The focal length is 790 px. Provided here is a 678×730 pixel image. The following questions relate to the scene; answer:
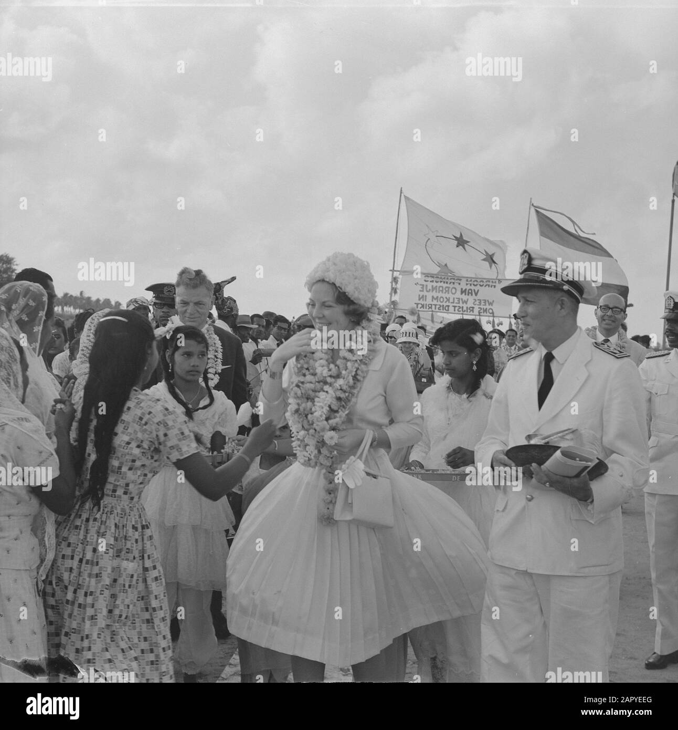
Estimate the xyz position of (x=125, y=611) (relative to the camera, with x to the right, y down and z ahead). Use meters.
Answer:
(-0.88, 1.02, 3.27)

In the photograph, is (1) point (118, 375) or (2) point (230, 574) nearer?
(1) point (118, 375)

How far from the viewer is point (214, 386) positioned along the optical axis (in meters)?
5.50

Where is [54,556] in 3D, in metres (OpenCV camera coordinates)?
(-1.20, 0.81, 3.34)

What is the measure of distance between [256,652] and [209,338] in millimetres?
2111

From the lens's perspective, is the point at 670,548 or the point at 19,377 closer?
the point at 19,377

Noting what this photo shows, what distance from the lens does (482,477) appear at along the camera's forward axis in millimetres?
3867

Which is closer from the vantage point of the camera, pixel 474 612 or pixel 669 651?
pixel 474 612

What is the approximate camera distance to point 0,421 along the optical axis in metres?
3.20

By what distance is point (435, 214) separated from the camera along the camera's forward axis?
51.9ft

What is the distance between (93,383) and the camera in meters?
3.30

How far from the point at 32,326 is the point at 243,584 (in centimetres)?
162

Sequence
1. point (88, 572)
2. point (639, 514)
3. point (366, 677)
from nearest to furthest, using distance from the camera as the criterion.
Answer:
point (88, 572) < point (366, 677) < point (639, 514)

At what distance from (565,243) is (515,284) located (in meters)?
13.2

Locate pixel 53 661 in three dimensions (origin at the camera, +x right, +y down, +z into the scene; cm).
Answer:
(-119, 124, 330)

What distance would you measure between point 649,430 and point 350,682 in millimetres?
3104

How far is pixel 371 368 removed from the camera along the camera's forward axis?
4.04 meters

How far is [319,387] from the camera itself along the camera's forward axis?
157 inches

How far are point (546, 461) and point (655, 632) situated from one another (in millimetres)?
3091

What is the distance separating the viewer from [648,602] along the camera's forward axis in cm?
675

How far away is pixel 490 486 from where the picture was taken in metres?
4.80

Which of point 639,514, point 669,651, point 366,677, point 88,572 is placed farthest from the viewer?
point 639,514

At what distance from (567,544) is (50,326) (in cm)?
302
